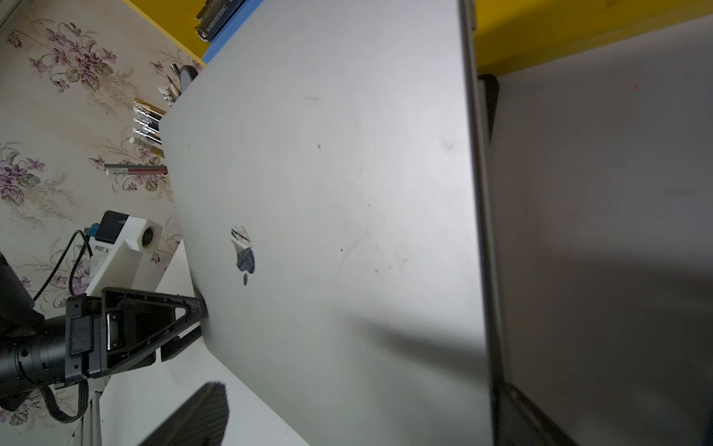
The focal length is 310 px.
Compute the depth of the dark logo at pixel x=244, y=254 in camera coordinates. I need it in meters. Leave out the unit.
0.187

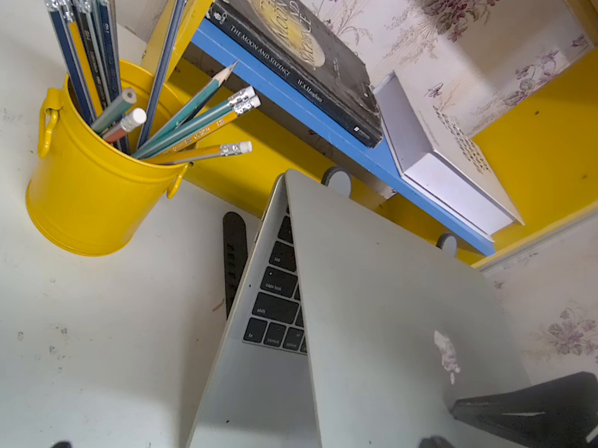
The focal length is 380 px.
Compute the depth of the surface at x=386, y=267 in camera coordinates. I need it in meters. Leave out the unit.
0.292

